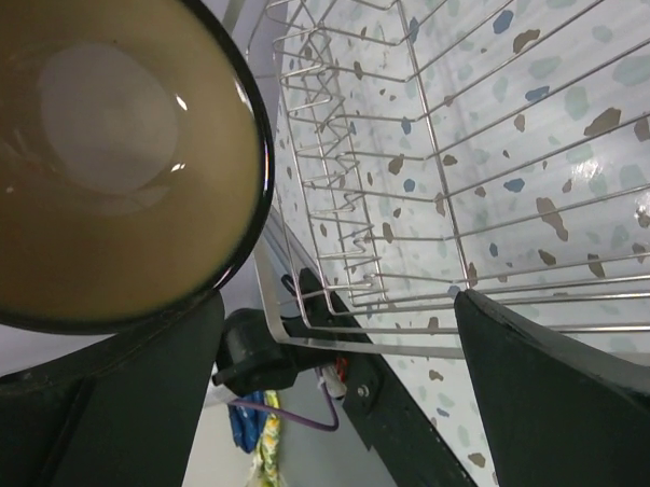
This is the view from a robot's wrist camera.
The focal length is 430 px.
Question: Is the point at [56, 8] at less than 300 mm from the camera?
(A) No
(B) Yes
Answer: (B)

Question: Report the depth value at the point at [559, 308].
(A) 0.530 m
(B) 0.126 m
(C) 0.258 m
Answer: (C)

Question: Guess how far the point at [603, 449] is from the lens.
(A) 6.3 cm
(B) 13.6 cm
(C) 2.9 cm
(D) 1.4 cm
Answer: (A)

